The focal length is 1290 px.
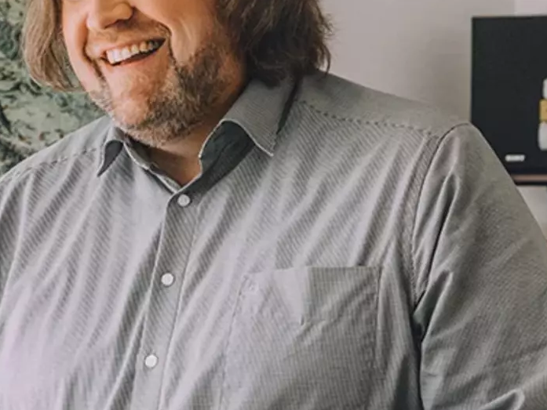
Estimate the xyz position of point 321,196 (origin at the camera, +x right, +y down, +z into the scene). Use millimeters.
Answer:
(57, -10, 1546)

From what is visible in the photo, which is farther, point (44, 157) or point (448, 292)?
point (44, 157)

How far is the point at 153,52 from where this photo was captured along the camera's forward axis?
1624 millimetres

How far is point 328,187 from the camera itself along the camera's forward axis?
5.08 feet

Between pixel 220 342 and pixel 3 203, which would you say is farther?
pixel 3 203

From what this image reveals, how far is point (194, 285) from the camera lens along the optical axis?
1.55m

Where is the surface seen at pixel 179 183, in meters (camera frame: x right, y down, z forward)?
(-0.12, -0.03, 1.67)

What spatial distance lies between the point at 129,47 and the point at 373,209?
382 mm

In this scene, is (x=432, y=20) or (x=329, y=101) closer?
(x=329, y=101)

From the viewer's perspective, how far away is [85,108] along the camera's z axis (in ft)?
8.48

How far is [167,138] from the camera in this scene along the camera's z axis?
5.43 ft

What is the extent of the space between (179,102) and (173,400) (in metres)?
0.38

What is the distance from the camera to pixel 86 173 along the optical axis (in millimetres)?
1752

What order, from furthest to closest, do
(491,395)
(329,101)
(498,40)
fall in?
(498,40) > (329,101) > (491,395)

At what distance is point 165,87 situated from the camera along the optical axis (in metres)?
1.61

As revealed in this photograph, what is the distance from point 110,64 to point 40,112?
3.04 ft

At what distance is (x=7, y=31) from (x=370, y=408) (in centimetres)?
133

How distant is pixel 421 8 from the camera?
2.92 m

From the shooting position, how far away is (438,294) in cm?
142

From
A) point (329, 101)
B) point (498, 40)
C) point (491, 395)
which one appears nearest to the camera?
point (491, 395)

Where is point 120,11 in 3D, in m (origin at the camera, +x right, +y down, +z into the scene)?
(-0.19, -0.24, 1.60)

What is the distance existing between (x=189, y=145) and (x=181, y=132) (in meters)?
0.03

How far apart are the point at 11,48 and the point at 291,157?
1065 mm
